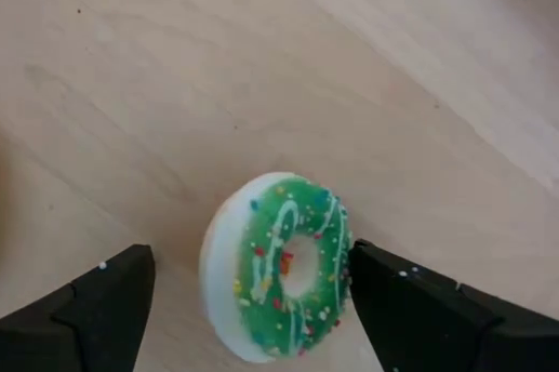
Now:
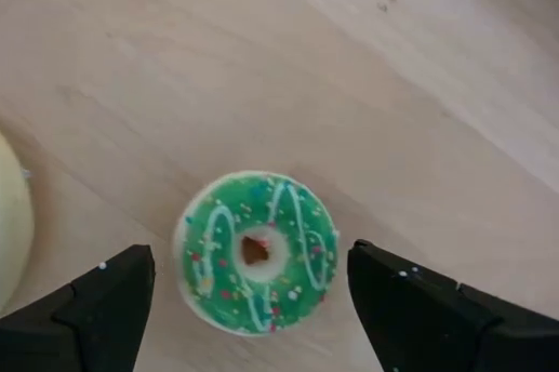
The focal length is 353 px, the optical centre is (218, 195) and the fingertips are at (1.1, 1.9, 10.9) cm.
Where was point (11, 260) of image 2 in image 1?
out of view
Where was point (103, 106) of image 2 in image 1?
[74, 89]
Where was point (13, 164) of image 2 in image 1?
out of view
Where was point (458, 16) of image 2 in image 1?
[458, 3]
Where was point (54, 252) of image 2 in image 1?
[16, 246]
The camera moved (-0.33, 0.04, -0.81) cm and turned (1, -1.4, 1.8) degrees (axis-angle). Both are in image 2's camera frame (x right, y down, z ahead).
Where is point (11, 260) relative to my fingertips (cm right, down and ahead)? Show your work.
Match in image 1: out of view, so can't triangulate
Depth ≈ 9.3 cm
Right of the camera = (x − centre x) × depth ÷ focal length = (11 − 218) × 9.3 ÷ 353 = -5.5 cm
Down from the camera = (y − centre y) × depth ÷ focal length = (260 − 195) × 9.3 ÷ 353 = 1.7 cm
Offset = (right, down, depth) − fingertips = (-5.5, 1.7, 9.3) − (1.1, 1.9, 10.9) = (-6.6, -0.2, -1.6) cm
Is that point where the fingertips would close? no
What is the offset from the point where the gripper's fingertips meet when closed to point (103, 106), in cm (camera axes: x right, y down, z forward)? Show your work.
Match in image 1: (74, 89)
Lens distortion: small
Without the rotation = (74, 89) rotated by (-1, 1.4, -1.8) degrees = (82, 101)
Disparity in x = 82 − 103 = -21 px
Pixels from centre = 82 − 218 = -136 px
Depth = (focal length × move right − pixels from centre × move ahead) ÷ disparity = (353 × (-0.33) − (-136) × (-0.81)) ÷ (-21) = (-116.49 − 110.16) ÷ (-21) = -226.65 ÷ (-21) = 10.8 cm
Right of the camera = (x − centre x) × depth ÷ focal length = (103 − 218) × 10.8 ÷ 353 = -3.5 cm
Down from the camera = (y − centre y) × depth ÷ focal length = (106 − 195) × 10.8 ÷ 353 = -2.7 cm
Offset = (right, down, depth) − fingertips = (-3.5, -2.7, 10.8) − (1.1, 1.9, 10.9) = (-4.6, -4.6, -0.1) cm
Is that point where the fingertips would close? no
